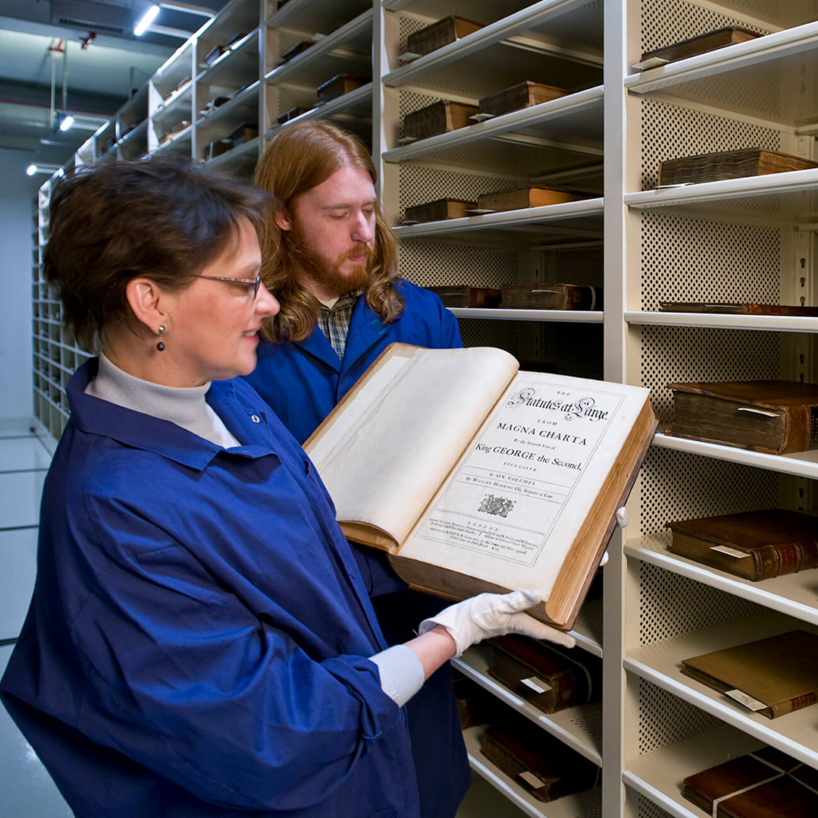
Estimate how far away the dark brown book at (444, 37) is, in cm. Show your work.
Edges: (406, 50), (472, 20)
True size ~ 19.9 cm
Size in the image = sqrt((472 - 406)**2 + (50 - 20)**2) = 72 px
Focal length ~ 820 px
Depth = focal length * true size / size in the image = 820 * 19.9 / 72 = 226.6 cm
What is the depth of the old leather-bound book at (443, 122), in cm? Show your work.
Edges: (400, 129), (477, 106)
True size ~ 22.2 cm
Size in the image = sqrt((477 - 400)**2 + (129 - 106)**2) = 80 px
Depth = focal length * true size / size in the image = 820 * 22.2 / 80 = 227.6 cm
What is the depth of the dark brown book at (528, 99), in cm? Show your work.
Edges: (480, 113), (562, 88)
True size ~ 20.6 cm
Size in the image = sqrt((562 - 480)**2 + (113 - 88)**2) = 86 px
Depth = focal length * true size / size in the image = 820 * 20.6 / 86 = 196.4 cm
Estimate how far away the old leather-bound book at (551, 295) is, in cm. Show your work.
Edges: (501, 295), (603, 298)
True size ~ 23.7 cm
Size in the image = sqrt((603 - 501)**2 + (298 - 295)**2) = 102 px
Depth = focal length * true size / size in the image = 820 * 23.7 / 102 = 190.5 cm
